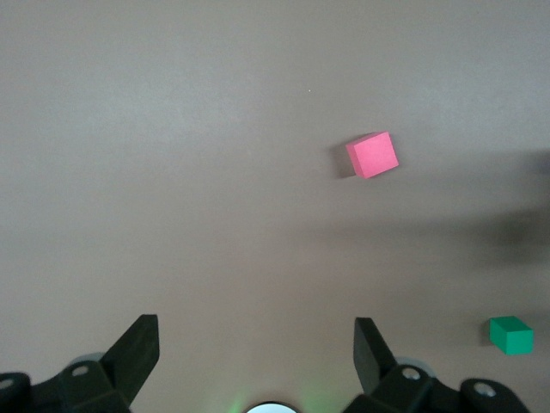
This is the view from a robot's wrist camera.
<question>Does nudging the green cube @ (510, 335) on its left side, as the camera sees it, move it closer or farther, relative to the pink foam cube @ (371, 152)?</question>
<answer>Farther.</answer>
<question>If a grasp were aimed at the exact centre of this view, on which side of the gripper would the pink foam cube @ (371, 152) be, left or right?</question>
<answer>Right.</answer>
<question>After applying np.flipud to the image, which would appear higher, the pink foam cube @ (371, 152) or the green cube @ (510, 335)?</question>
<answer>The green cube.</answer>
